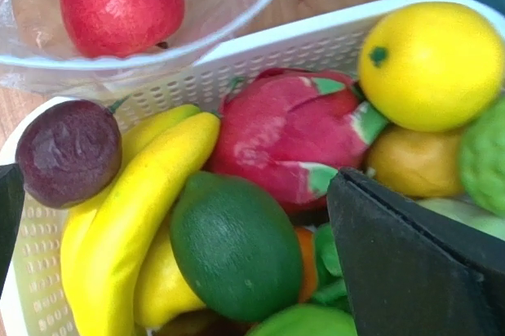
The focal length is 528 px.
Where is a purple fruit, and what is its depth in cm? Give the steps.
Pixel: (70, 151)
Edges: (52, 106), (87, 199)
Span in the image = sqrt((87 - 52)^2 + (199 - 106)^2) = 99 px
Physical span ≈ 5.6 cm
Depth = focal length * physical span / span in the image = 528 * 5.6 / 99 = 29.9 cm
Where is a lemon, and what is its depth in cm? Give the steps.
Pixel: (431, 65)
Edges: (382, 115), (482, 15)
Span in the image = sqrt((482 - 382)^2 + (115 - 15)^2) = 141 px
Physical span ≈ 7.8 cm
Depth = focal length * physical span / span in the image = 528 * 7.8 / 141 = 29.2 cm
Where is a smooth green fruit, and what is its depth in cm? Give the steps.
Pixel: (236, 243)
Edges: (180, 272), (286, 216)
Span in the image = sqrt((286 - 180)^2 + (272 - 216)^2) = 120 px
Physical span ≈ 6.5 cm
Depth = focal length * physical span / span in the image = 528 * 6.5 / 120 = 28.6 cm
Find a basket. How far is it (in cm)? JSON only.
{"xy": [236, 60], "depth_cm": 33.4}
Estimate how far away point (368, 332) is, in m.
0.119
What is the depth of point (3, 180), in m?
0.137
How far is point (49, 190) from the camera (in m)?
0.291
